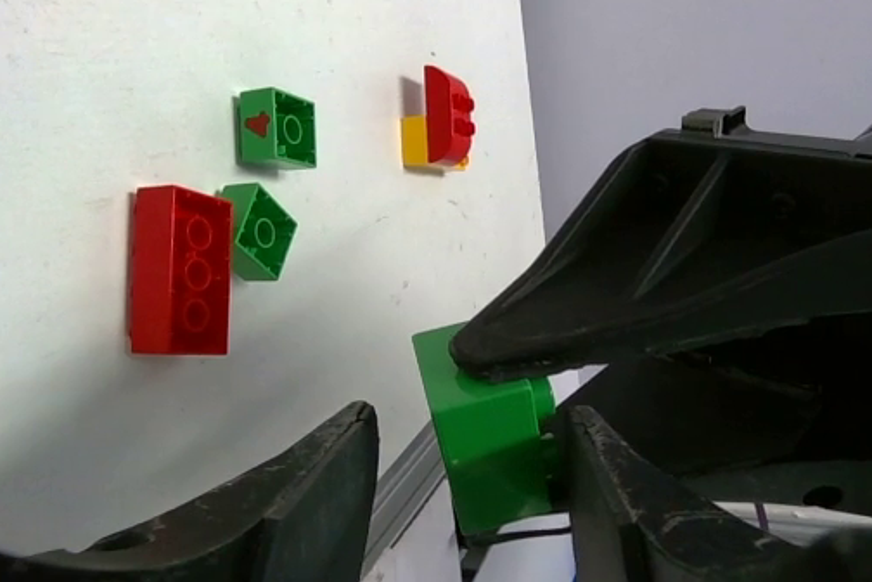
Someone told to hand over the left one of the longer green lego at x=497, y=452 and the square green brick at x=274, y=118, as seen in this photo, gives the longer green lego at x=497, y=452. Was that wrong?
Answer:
yes
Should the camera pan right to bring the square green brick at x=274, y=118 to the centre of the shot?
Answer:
no
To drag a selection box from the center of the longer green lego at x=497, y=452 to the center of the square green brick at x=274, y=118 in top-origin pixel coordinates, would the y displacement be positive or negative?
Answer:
negative
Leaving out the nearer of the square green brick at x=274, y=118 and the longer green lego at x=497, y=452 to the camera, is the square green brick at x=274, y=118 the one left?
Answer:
yes
